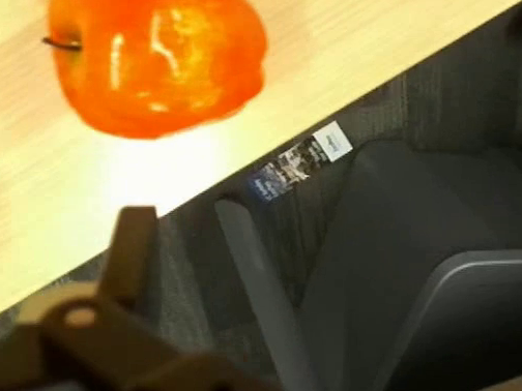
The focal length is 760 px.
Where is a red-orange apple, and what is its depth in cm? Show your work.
Position in the image: (156, 38)
Edges: (47, 35), (266, 50)
Span in pixels = √((266 − 47)² + (50 − 35)²) = 220 px
Real span ≈ 8.2 cm
Depth = focal length × real span ÷ span in pixels = 760 × 8.2 ÷ 220 = 28.3 cm
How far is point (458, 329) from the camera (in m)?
1.188
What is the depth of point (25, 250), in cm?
39.7
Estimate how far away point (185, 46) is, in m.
0.270
